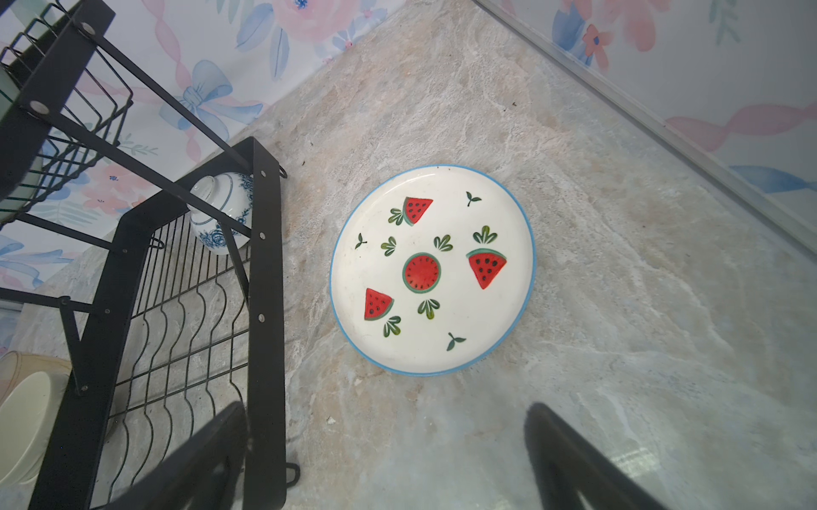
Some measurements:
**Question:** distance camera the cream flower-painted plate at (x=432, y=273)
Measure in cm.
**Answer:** About 28.5 cm

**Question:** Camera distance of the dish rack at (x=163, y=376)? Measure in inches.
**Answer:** About 15.5 in

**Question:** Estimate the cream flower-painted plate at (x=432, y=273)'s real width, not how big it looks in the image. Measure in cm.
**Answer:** About 20.5 cm

